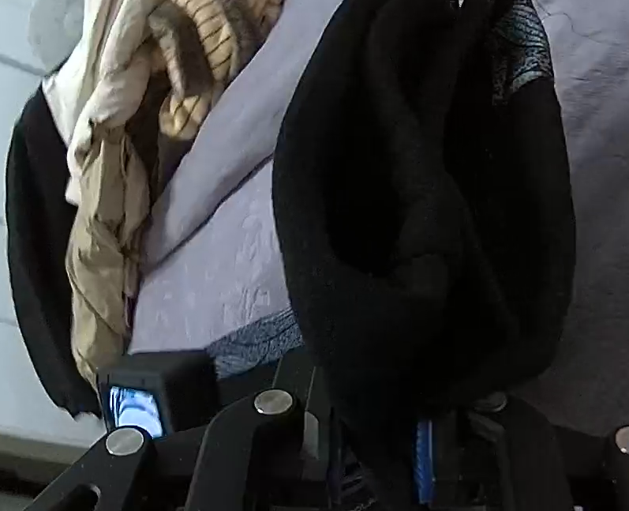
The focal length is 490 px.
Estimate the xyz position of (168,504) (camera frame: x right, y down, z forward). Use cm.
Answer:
(-2.6, 4.4, 7.4)

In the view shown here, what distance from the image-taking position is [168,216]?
0.61 metres

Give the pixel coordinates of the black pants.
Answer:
(427, 199)

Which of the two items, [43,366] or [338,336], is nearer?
[338,336]

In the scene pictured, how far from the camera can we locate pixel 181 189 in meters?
0.58

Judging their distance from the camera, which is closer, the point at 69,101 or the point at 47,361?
the point at 69,101

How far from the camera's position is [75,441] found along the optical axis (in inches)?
59.85

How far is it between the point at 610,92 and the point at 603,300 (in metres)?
0.09

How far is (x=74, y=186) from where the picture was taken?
25.23 inches

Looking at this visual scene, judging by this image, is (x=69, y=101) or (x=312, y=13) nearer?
(x=312, y=13)

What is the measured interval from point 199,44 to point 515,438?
559mm

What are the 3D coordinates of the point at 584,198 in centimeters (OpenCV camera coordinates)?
(11.3, -2.1, 18.0)

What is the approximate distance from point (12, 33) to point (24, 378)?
1620mm

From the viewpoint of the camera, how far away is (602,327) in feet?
0.53

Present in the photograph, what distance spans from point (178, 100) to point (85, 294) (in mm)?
315

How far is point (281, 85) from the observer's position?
390 millimetres

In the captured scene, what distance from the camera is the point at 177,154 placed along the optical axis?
0.63m

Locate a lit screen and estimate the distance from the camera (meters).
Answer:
(134,408), 0.208 meters

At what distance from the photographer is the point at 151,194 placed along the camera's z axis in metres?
0.68
